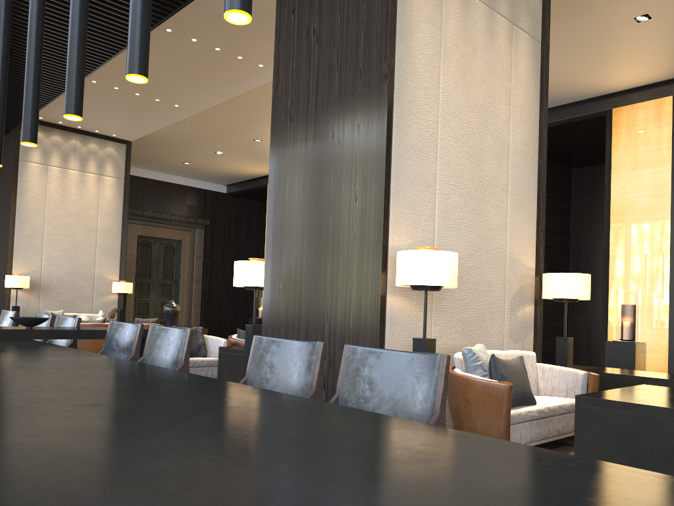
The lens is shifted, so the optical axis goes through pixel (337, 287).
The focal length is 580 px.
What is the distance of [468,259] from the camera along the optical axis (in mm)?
4410

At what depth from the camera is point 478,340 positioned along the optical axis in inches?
177

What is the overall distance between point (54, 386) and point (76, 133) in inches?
424

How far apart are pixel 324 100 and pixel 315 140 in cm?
28

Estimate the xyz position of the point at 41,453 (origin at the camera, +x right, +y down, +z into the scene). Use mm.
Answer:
(-473, 265, 932)

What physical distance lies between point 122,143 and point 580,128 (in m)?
8.59

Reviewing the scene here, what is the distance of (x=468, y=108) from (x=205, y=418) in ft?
12.3

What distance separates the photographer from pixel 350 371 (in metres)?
2.08

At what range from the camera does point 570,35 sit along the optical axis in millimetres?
7085

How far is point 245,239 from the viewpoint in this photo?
1726 centimetres

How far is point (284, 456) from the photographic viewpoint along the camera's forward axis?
0.98m

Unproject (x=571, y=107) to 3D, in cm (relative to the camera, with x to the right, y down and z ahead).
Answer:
(378, -290, 938)

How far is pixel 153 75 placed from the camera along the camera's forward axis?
8313mm

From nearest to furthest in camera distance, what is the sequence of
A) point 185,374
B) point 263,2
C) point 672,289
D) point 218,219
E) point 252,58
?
point 185,374, point 263,2, point 252,58, point 672,289, point 218,219

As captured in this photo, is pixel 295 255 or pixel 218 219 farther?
pixel 218 219

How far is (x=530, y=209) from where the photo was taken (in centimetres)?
505

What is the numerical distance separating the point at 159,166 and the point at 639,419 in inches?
539

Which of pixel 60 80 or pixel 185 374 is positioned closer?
pixel 185 374

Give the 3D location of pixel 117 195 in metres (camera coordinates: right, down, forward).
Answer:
(-4.37, -1.83, 11.60)

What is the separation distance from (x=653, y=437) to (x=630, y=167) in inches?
268

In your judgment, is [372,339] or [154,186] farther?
[154,186]

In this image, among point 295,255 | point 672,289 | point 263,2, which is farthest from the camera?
point 672,289

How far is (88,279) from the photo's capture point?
11210 mm
